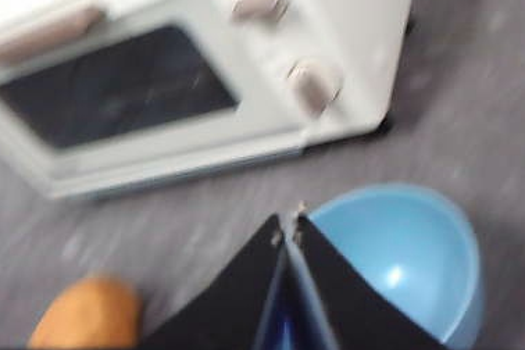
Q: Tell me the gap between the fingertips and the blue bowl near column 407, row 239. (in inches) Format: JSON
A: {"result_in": 9.2}
